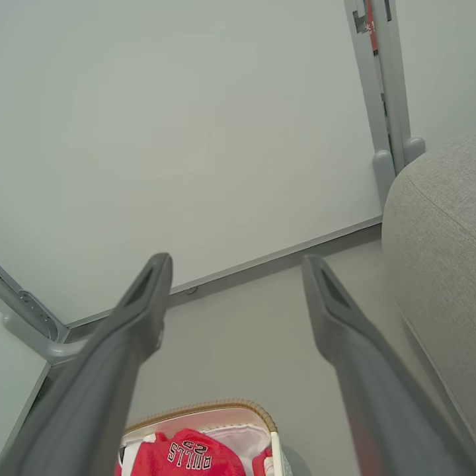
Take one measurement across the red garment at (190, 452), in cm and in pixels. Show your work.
Real span ≈ 13.9 cm
Opposite edges: (137, 452), (233, 452)
Apparent span = 233 - 137 = 96 px
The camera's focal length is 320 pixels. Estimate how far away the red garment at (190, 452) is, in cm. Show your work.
Distance from the camera = focal length × real span / apparent span = 320 × 13.9 / 96 = 46.3 cm
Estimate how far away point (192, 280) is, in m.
0.922
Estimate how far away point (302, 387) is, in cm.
62.8
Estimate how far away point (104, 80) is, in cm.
62.7
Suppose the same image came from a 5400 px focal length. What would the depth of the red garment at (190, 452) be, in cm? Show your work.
Distance from the camera = focal length × real span / apparent span = 5400 × 13.9 / 96 = 781.9 cm
